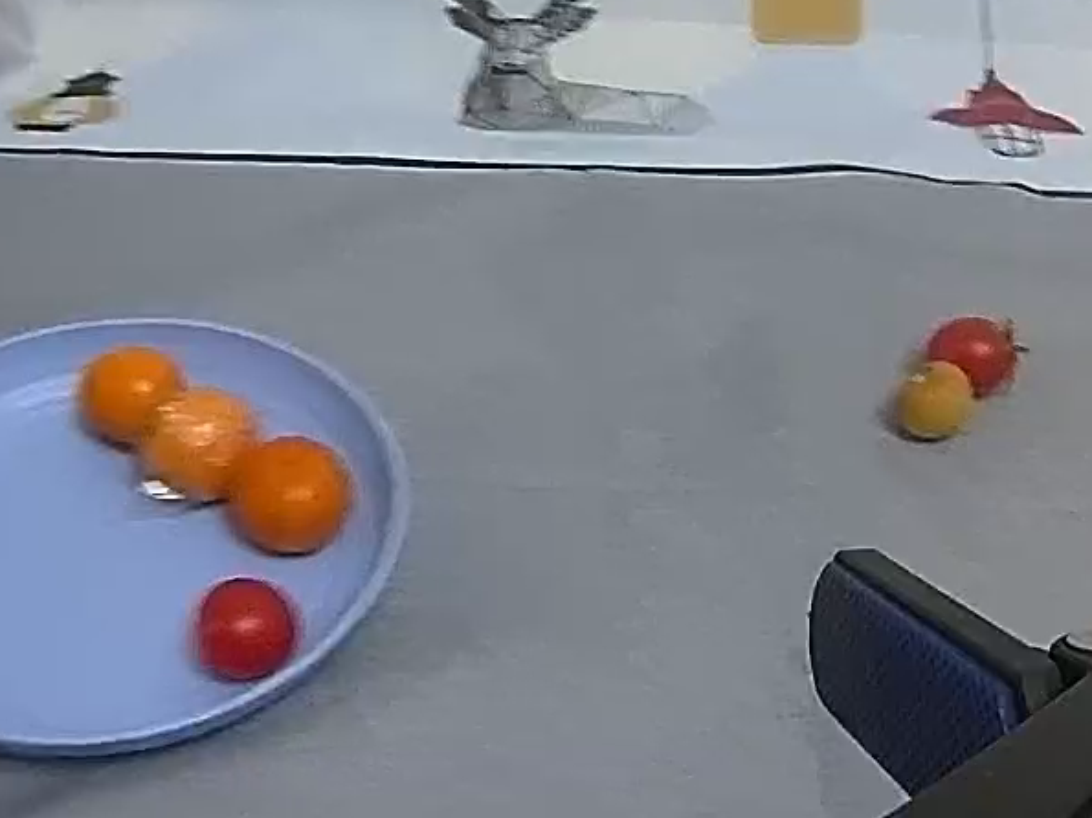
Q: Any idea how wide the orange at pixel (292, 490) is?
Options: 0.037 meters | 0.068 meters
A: 0.037 meters
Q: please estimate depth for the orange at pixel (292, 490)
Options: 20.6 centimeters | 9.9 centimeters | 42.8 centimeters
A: 42.8 centimeters
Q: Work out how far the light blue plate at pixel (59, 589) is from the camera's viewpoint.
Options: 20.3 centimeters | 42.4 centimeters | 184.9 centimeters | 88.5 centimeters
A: 42.4 centimeters
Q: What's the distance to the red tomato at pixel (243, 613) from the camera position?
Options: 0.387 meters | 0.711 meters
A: 0.387 meters
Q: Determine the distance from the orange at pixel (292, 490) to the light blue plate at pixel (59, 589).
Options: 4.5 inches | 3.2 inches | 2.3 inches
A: 3.2 inches
